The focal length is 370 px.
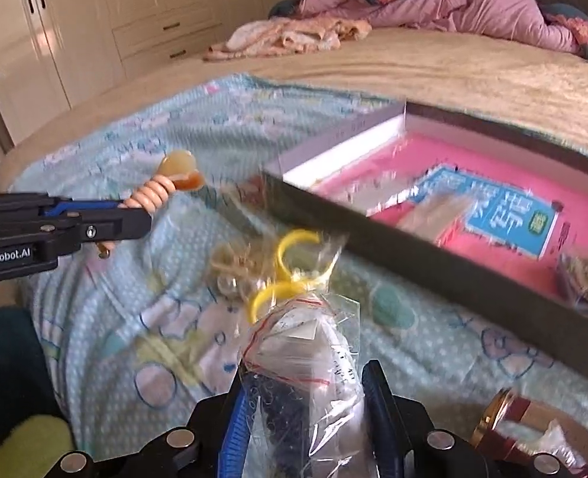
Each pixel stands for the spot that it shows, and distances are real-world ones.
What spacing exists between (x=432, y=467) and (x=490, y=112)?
0.50m

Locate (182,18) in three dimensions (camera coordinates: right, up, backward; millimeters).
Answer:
(-739, 1478, -2004)

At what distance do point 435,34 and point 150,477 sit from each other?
1.44m

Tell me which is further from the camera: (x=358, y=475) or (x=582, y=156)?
(x=582, y=156)

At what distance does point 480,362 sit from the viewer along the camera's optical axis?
0.541ft

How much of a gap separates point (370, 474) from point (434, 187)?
252 millimetres

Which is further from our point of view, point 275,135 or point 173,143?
point 173,143

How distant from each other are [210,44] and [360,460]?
2.67 m

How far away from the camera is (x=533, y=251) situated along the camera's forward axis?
218mm

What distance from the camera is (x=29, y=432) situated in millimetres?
152

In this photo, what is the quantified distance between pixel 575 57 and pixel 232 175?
4.507ft

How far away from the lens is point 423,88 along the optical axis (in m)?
0.54

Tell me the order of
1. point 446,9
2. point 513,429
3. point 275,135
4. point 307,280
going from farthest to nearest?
1. point 446,9
2. point 275,135
3. point 307,280
4. point 513,429

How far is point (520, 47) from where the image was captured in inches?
38.47

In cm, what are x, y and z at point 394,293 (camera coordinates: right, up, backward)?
(5.7, -3.0, -19.7)

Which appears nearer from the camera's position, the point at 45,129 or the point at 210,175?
the point at 210,175

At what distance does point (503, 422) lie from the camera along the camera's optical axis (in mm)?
144

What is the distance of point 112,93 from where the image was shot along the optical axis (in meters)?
1.02

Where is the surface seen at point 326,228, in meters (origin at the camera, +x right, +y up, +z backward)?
(0.022, 0.007, -0.241)

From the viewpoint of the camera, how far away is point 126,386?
19.6 cm

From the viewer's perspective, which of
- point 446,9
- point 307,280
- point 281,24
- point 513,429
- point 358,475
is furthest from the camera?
point 446,9

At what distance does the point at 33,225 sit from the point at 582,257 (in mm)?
303

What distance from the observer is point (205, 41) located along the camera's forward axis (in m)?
2.21
